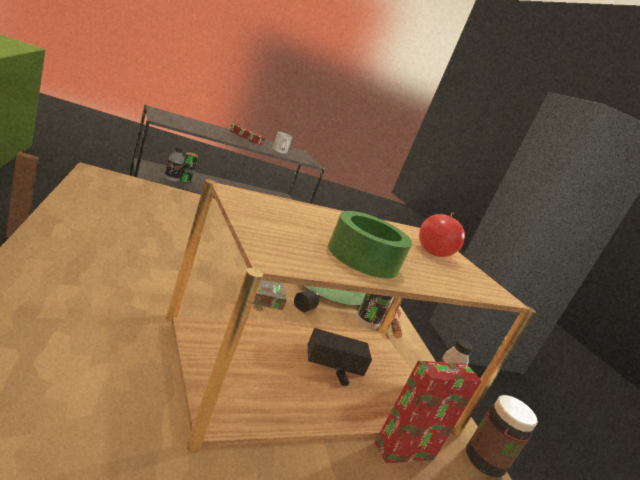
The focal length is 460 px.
What depth would a depth sensor at the camera report for the box at (271,295), in cm? Digits only.
95.3
Which is closer: the block at (339,352), the jar at (501,436)?
jar
Assess if the point at (254,267) is at a larger distance from the camera than the point at (74,255). Reply YES or NO.
NO
camera to the point at (231,249) distance pls
In cm, please. Digits only.
114.4
If I'm looking through this camera, how far away is the point at (553,225), in cm? Digits only.
238.1
I want to know how far the point at (419,280) is from the camera. In cm, please. Digits only.
65.7
Any idea how far the block at (339,352) is from the jar at (501,436), in cm? Digits only.
28.5
